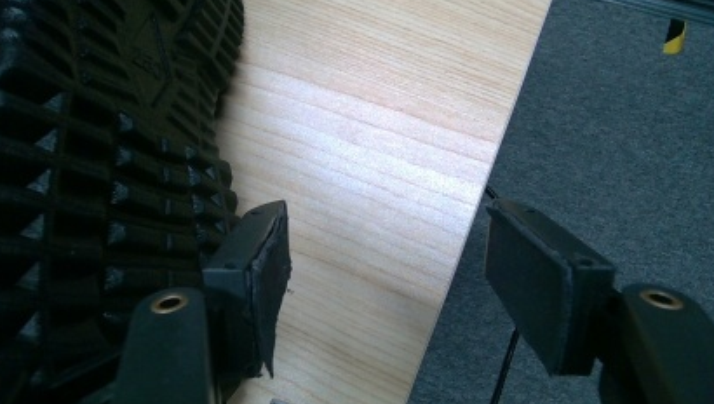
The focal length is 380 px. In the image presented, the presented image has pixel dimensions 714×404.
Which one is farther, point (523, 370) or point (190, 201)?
point (523, 370)

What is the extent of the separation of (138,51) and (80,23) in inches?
0.77

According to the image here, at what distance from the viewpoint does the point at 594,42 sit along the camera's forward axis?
0.932 m

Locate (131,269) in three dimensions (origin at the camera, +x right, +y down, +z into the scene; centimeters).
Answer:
(-5.5, 1.6, 9.1)

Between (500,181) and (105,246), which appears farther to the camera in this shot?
(500,181)

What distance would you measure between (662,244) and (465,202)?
837 mm

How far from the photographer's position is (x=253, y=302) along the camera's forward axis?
0.070 m

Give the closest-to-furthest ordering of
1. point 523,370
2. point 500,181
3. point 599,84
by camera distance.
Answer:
1. point 523,370
2. point 500,181
3. point 599,84

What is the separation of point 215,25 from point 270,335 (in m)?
0.132

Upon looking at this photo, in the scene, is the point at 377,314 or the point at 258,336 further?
the point at 377,314

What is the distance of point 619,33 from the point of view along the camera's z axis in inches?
36.94

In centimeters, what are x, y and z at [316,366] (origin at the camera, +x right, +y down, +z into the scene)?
(-1.4, 5.8, 13.2)

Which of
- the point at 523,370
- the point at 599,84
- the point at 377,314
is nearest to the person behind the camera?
the point at 377,314

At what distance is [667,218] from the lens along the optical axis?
77.3cm

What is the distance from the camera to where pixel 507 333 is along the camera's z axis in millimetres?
719

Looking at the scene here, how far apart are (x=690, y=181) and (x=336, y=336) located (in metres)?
0.977

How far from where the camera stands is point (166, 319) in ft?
0.201

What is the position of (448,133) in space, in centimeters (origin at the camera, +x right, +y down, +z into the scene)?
(3.9, -2.9, 16.1)

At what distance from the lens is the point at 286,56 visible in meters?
0.179

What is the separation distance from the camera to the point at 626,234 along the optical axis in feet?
2.519

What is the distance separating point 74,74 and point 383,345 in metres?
0.120

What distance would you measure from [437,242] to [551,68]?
3.106ft

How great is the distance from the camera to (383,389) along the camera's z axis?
12.9 cm
